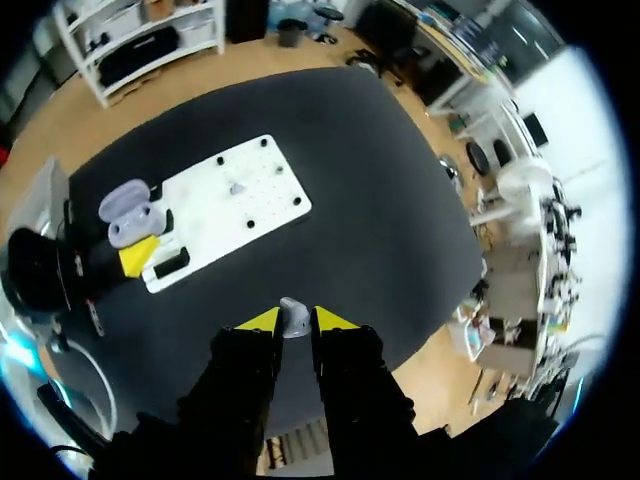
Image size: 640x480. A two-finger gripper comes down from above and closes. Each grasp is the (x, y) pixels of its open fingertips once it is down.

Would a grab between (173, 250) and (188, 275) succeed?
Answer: Yes

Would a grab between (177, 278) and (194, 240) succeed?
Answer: No

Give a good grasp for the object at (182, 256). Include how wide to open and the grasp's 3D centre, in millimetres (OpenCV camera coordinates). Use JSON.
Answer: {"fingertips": [[171, 252], [182, 277]], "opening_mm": 42, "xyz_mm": [-192, 46, 271]}

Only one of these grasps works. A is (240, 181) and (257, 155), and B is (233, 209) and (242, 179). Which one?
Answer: B

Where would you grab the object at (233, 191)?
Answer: [[228, 207], [245, 179]]

